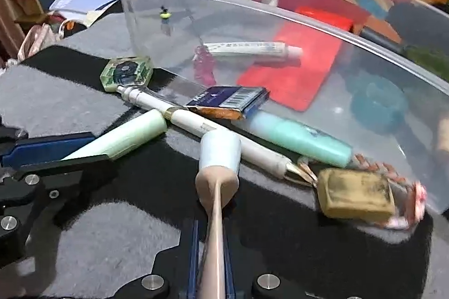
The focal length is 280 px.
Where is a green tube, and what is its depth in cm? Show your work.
Location: (124, 138)
Edge pixels: (109, 131), (123, 156)
Size in pixels = sqrt((123 - 109)^2 + (156 - 131)^2) = 29 px
True size: about 1.6 cm
Distance from the camera = focal length * true size / size in pixels = 280 * 1.6 / 29 = 15.4 cm
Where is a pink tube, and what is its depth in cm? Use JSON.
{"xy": [214, 248], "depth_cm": 9.7}
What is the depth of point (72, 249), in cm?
12.4
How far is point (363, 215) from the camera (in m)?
0.12
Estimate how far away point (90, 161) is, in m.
0.13
